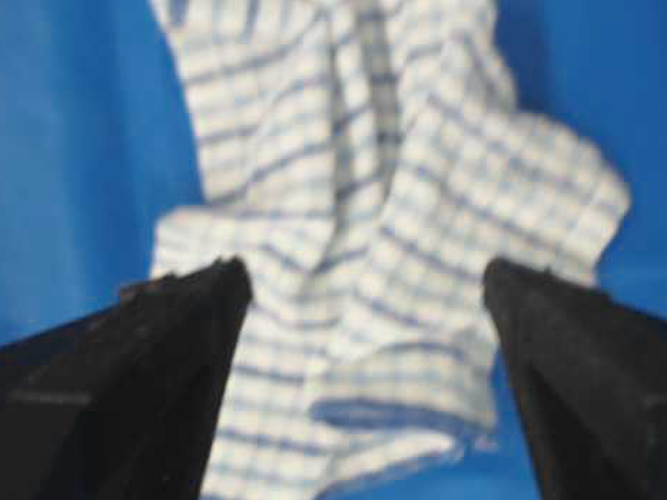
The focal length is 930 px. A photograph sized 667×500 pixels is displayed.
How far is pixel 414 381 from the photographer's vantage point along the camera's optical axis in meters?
0.36

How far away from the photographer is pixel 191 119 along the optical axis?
38.0 centimetres

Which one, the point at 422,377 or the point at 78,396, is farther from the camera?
the point at 422,377

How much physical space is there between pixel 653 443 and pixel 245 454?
30.0cm

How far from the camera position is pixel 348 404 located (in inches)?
14.15

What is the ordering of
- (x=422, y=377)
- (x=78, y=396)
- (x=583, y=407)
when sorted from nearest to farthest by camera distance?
(x=78, y=396)
(x=583, y=407)
(x=422, y=377)

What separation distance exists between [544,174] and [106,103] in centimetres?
18.0

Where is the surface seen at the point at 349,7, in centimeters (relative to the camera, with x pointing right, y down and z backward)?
(0.7, -9.9, -38.0)

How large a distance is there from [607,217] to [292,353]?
0.14 metres

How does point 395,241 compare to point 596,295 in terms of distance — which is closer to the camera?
point 596,295

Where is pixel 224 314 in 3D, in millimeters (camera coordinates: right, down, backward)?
(-17, 10, -148)

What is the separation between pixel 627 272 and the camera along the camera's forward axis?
38.7cm

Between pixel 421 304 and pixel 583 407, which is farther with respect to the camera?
pixel 421 304

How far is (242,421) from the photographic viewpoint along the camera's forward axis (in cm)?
37.8

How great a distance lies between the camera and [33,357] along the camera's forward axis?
10.4 centimetres

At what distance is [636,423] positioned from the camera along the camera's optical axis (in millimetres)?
95

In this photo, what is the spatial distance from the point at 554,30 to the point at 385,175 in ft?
0.32

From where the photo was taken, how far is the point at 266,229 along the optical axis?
36.2 centimetres

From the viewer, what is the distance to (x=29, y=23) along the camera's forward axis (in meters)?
0.38

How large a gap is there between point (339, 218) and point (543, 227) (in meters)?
0.08

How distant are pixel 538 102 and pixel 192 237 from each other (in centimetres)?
15.4

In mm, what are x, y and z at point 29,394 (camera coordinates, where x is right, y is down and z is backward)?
(-30, 14, -92)

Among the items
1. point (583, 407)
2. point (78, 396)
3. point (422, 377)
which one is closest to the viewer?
point (78, 396)
